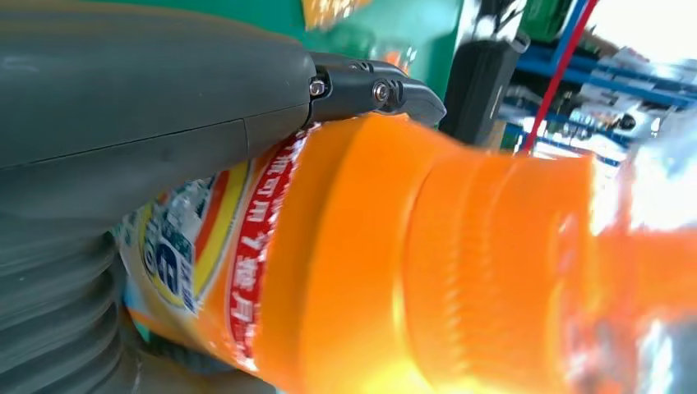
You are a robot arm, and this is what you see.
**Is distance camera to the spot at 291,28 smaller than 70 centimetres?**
Yes

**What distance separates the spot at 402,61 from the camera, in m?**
0.489 metres

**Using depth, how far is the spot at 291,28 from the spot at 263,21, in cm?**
3.9 centimetres

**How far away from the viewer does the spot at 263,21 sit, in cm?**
33.7 centimetres

